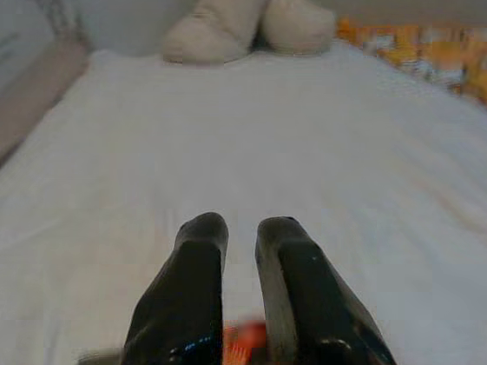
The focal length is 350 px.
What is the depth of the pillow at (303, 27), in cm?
90.6
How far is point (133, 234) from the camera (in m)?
0.377
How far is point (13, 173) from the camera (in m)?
0.491
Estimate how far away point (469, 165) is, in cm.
45.3
